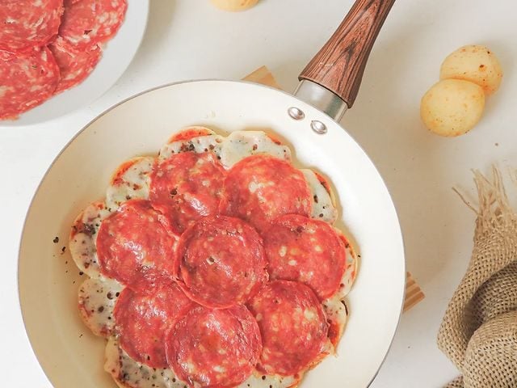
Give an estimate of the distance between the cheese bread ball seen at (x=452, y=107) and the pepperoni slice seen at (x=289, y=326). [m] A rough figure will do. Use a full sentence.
As the crow flies, the cheese bread ball seen at (x=452, y=107) to the pepperoni slice seen at (x=289, y=326) is 0.18 m.
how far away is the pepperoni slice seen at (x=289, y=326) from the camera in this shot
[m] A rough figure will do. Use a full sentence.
From where the picture was taken, the pepperoni slice seen at (x=289, y=326) is about 0.56 m away.
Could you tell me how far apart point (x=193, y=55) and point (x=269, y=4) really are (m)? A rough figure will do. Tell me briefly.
Straight-line distance, point (x=193, y=55) to point (x=269, y=4): 0.06 m.
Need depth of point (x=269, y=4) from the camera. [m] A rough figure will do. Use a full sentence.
The distance between the camera and point (x=269, y=4) comes out to 0.62 m.
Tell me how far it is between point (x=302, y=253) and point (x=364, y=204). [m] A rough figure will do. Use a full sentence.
The real-world distance between point (x=302, y=253) and point (x=364, y=204) is approximately 0.05 m.
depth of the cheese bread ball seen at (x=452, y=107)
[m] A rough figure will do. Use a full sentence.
From the viewpoint of this photo, the cheese bread ball seen at (x=452, y=107) is 0.58 m away.
